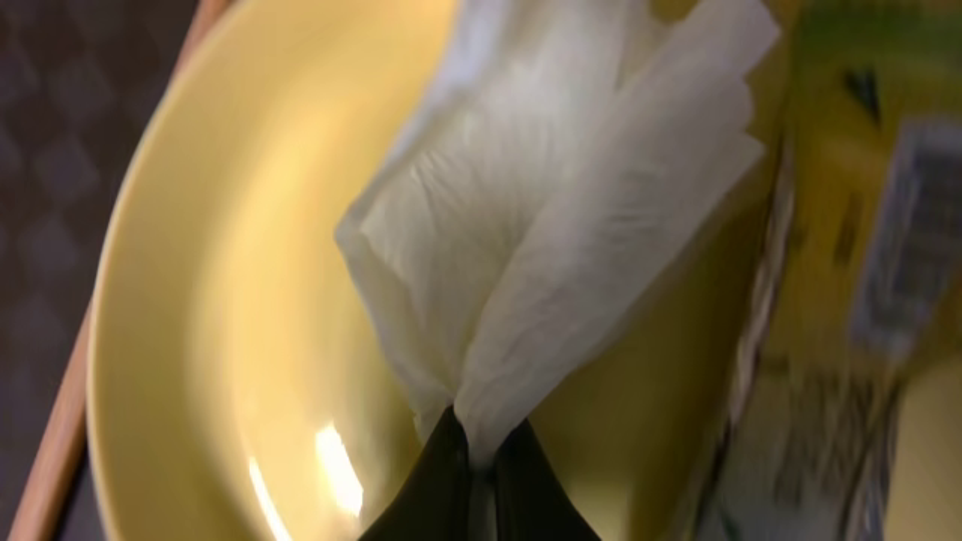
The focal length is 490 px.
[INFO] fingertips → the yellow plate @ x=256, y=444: 1.8 inches
